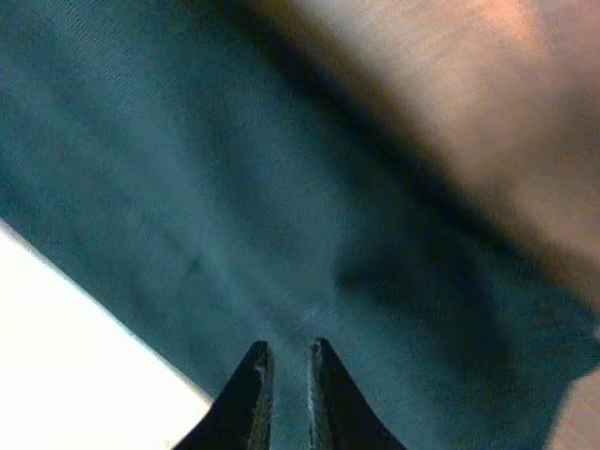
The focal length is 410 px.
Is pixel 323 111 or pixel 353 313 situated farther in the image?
pixel 353 313

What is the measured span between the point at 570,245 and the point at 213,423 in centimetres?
13.3

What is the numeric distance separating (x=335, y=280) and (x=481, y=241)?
0.053 metres

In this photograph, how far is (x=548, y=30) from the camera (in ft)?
0.384

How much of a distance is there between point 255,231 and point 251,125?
0.127ft

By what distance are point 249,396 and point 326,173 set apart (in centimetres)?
8.6

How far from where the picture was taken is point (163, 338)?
192 millimetres

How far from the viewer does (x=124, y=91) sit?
14.2 centimetres

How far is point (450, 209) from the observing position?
0.465 ft

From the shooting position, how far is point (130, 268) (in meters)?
0.180

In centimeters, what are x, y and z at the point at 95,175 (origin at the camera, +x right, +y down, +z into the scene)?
(-8.4, -2.0, 16.4)

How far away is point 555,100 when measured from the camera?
0.124 meters

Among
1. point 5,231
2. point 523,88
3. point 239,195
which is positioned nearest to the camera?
point 523,88

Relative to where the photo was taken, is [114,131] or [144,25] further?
[114,131]

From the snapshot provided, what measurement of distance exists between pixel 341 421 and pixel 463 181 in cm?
10.1

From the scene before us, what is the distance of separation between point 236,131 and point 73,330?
146 millimetres

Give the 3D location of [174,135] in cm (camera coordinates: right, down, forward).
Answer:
(-4.5, -3.2, 14.3)

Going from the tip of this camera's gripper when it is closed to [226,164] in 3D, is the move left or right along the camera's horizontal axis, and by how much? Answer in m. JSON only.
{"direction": "left", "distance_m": 0.024}

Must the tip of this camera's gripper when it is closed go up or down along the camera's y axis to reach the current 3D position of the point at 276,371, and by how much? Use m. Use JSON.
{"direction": "down", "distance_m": 0.032}

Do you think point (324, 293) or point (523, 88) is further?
point (324, 293)

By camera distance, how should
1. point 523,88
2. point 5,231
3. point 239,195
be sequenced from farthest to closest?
1. point 5,231
2. point 239,195
3. point 523,88

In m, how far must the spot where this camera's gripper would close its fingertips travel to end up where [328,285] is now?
0.062

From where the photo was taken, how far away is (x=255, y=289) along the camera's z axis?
163 mm

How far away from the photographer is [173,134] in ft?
0.468

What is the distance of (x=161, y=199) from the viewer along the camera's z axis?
16.0cm

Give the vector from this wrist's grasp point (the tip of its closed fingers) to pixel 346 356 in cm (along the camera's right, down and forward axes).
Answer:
(2.2, 1.9, 7.1)

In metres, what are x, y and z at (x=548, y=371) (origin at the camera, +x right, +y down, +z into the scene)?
(0.094, 0.056, 0.155)
